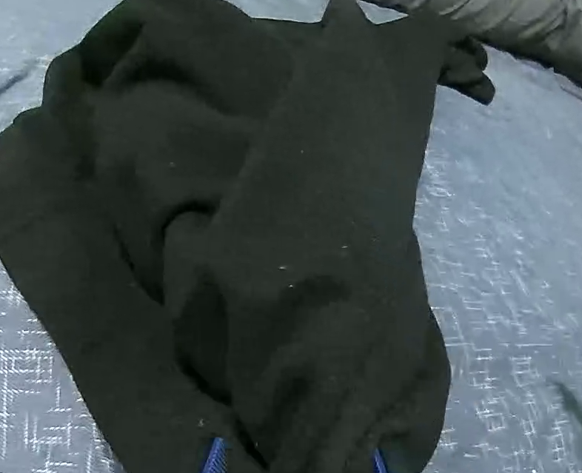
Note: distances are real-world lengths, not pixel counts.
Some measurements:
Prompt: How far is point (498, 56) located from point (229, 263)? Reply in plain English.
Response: I get 0.90 m.

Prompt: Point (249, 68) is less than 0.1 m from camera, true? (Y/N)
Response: N

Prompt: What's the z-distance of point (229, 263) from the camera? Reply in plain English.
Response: It's about 0.15 m away.

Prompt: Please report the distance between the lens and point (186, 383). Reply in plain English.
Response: Around 0.15 m.

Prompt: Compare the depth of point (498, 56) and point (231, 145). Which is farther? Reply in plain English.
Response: I'd go with point (498, 56).

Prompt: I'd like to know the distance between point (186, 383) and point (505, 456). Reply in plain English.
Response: I'd say 0.16 m.

